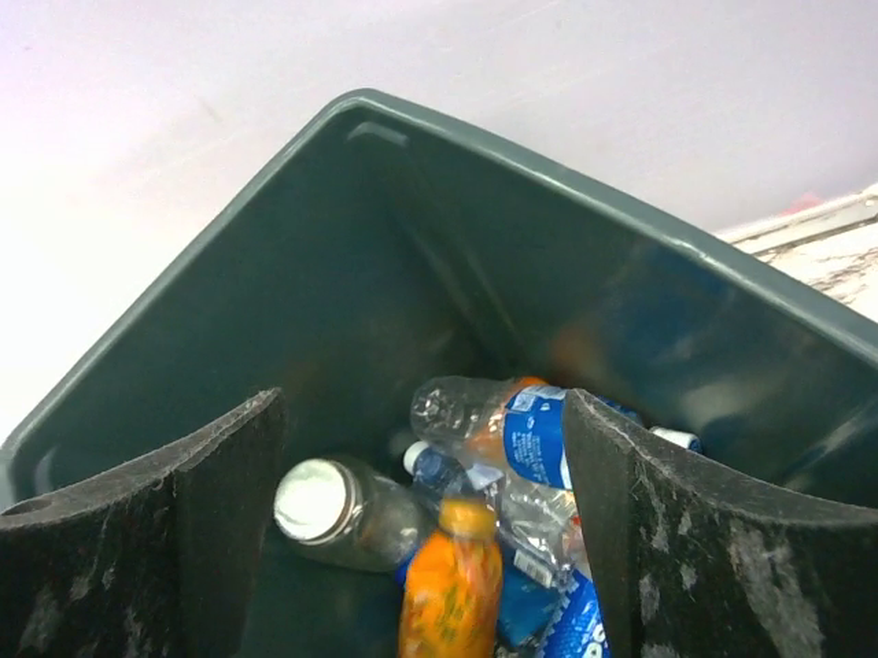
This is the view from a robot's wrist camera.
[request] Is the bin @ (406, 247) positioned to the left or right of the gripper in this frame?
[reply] Left.
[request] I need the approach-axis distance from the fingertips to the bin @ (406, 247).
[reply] About 19 cm.
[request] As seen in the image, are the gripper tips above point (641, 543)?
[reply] Yes.
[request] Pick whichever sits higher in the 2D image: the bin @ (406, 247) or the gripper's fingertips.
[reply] The bin @ (406, 247).
